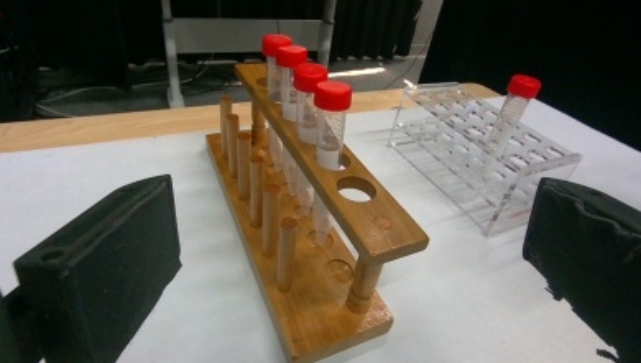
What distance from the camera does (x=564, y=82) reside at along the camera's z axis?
109.9 cm

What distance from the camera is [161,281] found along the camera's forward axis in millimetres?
79

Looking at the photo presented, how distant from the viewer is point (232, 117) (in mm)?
277

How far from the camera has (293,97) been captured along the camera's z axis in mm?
252

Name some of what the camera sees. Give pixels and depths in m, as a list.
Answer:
- wooden rack (322, 250): 0.256 m

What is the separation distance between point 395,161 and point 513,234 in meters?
0.14

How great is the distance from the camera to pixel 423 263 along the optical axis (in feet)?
0.92

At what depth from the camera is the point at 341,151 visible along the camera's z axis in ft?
0.70

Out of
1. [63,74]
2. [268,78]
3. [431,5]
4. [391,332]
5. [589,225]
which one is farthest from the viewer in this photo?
[431,5]

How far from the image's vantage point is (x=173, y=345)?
0.20 meters

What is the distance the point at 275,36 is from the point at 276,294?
177 mm

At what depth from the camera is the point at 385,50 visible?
256.7cm

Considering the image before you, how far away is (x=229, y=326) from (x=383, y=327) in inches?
3.74

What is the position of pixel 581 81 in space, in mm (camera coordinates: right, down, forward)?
(767, -296, 1046)

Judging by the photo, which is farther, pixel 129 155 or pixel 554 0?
pixel 554 0

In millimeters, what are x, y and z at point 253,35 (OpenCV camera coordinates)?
(-316, -692, 1671)

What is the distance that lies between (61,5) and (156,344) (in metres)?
1.73

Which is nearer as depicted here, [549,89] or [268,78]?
[268,78]
